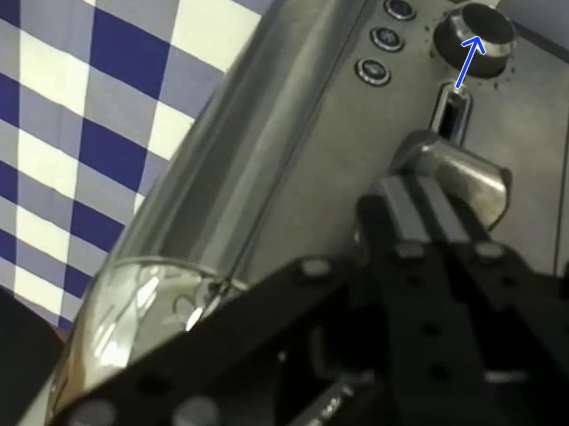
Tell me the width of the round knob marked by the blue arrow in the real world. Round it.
Roughly 3 centimeters.
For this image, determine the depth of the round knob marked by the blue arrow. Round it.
Roughly 22 centimeters.
